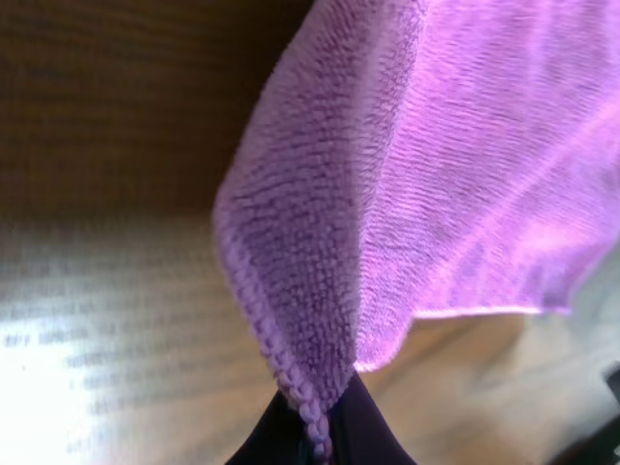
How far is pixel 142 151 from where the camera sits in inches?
4.01

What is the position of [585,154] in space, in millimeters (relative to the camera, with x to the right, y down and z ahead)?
(143, -40, 212)

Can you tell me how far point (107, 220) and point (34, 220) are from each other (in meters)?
0.015

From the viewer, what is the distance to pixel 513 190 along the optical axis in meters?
0.185

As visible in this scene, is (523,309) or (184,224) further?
(523,309)

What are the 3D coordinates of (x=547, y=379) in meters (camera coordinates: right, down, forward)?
(0.175, 0.108, 0.303)

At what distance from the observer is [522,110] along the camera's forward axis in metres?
0.169

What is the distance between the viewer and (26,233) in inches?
3.71

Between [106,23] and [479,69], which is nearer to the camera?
[106,23]

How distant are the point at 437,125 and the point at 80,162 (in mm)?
110

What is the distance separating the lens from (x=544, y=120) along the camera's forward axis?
0.180 metres

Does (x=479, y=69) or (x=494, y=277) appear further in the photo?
(x=494, y=277)

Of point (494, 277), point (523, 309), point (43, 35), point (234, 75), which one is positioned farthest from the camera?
point (523, 309)

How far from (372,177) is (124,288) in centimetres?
7.8

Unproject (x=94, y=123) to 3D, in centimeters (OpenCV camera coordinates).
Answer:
(-4.8, -2.4, 9.5)

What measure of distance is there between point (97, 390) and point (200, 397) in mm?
32

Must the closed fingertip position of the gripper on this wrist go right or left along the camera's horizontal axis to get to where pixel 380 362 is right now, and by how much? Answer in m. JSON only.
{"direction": "right", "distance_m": 0.029}

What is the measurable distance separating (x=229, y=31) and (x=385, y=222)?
7.7 cm

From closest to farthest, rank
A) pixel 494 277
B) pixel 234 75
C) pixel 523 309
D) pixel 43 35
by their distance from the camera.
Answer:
pixel 43 35, pixel 234 75, pixel 494 277, pixel 523 309

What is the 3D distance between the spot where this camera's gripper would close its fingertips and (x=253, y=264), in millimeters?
33

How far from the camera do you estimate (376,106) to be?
0.390 ft

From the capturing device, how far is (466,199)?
0.168 m

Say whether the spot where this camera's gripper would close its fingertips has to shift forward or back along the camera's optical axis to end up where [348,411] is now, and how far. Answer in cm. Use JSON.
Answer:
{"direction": "back", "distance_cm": 2.7}

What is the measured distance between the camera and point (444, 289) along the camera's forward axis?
0.184m

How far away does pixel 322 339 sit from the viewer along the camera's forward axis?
0.262 feet

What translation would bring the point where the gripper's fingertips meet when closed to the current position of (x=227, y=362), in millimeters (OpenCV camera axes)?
(-28, 8, 42)

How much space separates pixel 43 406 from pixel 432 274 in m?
0.138
